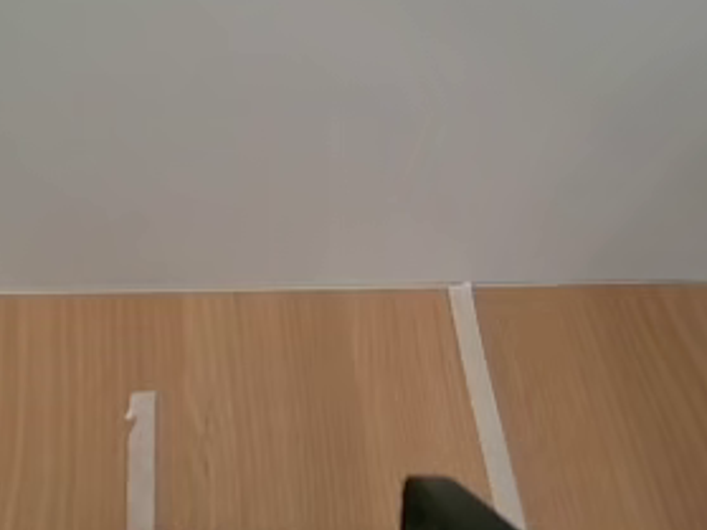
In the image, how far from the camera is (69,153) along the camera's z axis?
1.349 feet

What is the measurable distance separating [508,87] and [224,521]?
22.3 cm

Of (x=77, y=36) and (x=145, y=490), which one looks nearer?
(x=77, y=36)

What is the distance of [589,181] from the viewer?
469 millimetres

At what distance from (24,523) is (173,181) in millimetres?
165

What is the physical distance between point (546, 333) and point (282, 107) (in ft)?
0.641

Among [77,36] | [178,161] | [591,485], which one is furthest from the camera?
[591,485]

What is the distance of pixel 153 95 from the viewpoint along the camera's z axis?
389mm

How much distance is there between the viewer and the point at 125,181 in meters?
0.431

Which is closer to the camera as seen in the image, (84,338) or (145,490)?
(145,490)

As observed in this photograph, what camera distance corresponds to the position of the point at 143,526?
1.403 feet

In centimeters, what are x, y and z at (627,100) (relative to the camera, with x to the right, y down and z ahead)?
(11.3, -6.9, 42.6)

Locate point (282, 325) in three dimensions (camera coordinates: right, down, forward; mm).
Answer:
(-37, 31, 499)

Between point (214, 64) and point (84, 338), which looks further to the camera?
point (84, 338)

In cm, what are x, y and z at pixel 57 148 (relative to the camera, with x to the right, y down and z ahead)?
(-12.7, -5.0, 40.9)

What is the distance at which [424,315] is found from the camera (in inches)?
20.21

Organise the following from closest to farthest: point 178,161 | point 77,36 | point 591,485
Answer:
point 77,36 → point 178,161 → point 591,485

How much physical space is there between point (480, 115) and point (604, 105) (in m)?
0.053

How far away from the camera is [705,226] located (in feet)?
1.664

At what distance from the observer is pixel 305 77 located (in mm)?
391

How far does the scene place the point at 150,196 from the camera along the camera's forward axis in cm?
44.1

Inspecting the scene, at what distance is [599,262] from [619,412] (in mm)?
78

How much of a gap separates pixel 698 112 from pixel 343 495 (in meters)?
0.228
